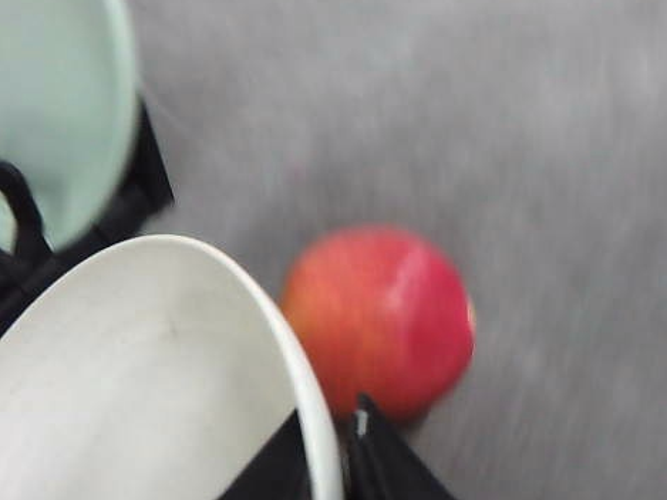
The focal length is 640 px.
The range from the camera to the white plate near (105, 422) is 8.0 in.
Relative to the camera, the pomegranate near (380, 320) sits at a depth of 8.9 in.
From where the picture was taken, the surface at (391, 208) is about 14.8 in away.
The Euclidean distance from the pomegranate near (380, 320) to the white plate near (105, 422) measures 3.8 in.
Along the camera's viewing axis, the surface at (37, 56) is 13.3 in out.
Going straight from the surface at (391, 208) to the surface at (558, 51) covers 8.5 in.
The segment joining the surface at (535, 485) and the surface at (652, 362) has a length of 3.3 in.
